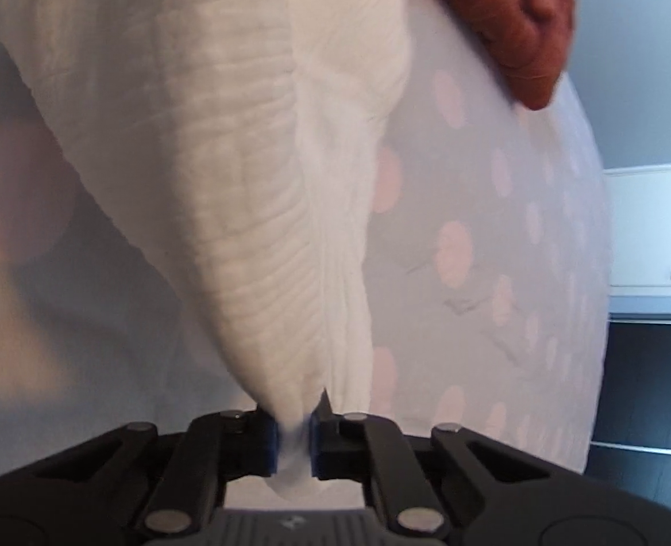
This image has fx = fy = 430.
Prompt: How far away does the rust-red garment at pixel x=521, y=22 sit from the point where this was shot?
Response: roughly 19.7 inches

Prompt: Could you estimate how far the point at x=483, y=387 is from the camera?
Response: roughly 21.3 inches

Prompt: Tell me how far into the scene the point at x=531, y=225 sits, measured from the camera.
Response: roughly 26.7 inches

Prompt: What's the distance to the point at x=10, y=138 from the camera position?
Response: roughly 6.9 inches

